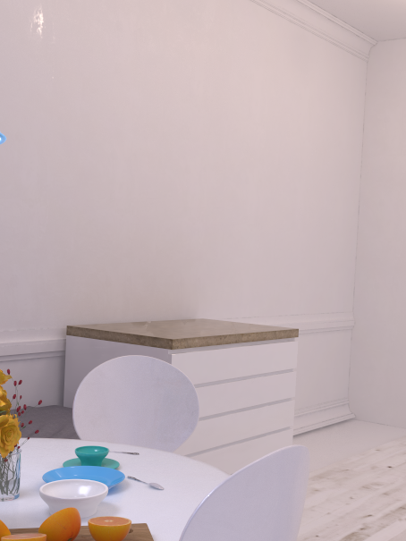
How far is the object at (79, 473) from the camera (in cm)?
192.6
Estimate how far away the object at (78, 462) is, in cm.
209.2
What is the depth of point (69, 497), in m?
1.71
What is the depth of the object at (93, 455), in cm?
209.1
